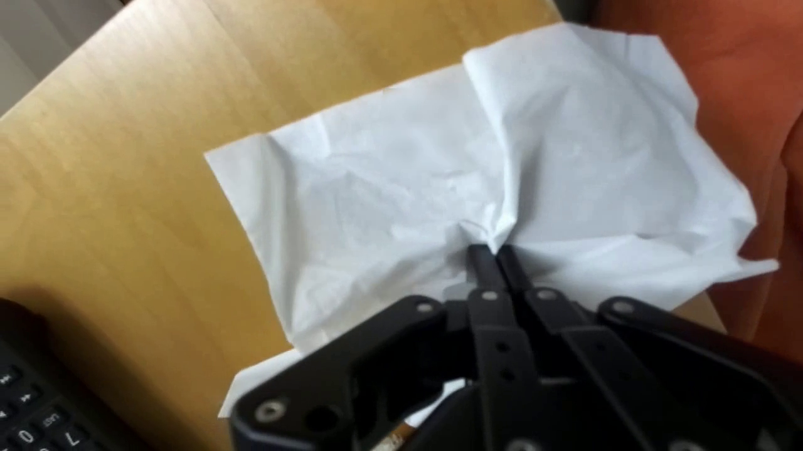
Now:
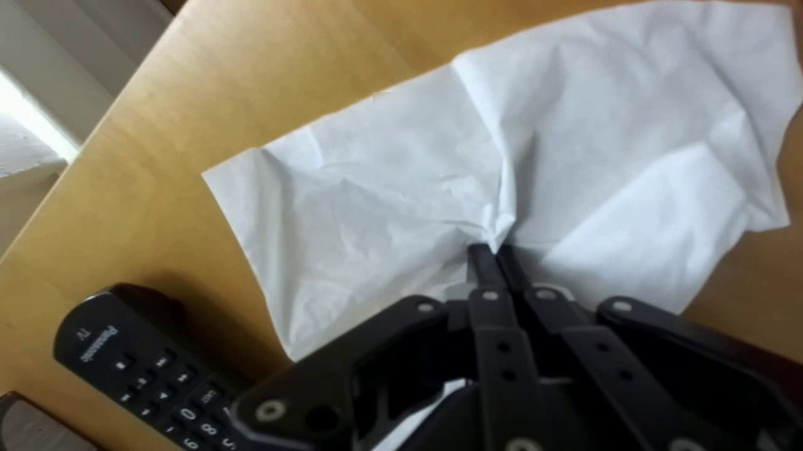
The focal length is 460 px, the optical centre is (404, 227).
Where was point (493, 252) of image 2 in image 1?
moved
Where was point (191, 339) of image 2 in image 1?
[45, 358]
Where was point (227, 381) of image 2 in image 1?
[74, 406]
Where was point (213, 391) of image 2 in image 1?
[57, 415]
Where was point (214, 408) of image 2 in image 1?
[55, 432]
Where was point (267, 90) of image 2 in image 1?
[160, 128]
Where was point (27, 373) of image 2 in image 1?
out of view
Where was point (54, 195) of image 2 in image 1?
out of view
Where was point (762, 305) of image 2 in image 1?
hidden
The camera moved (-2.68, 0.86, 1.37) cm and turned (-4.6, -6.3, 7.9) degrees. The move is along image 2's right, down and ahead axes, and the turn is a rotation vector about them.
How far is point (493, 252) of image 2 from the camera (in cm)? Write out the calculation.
Match in image 1: it moved, so can't triangulate
Depth ≈ 15.8 cm
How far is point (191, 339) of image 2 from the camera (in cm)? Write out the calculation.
Match in image 1: (45, 358)
Lens distortion: small
Without the rotation = (45, 358) rotated by (4.6, 6.3, -7.9) degrees = (143, 351)
Disparity in x = 143 − 191 = -48 px
Pixels from centre = 143 − 404 = -261 px
Depth = (focal length × move right − pixels from centre × move ahead) / disparity = (460 × (-2.68) − (-261) × 1.37) / (-48) = (-1232.8 − (-357.57)) / (-48) = -875.23 / (-48) = 18.2 cm
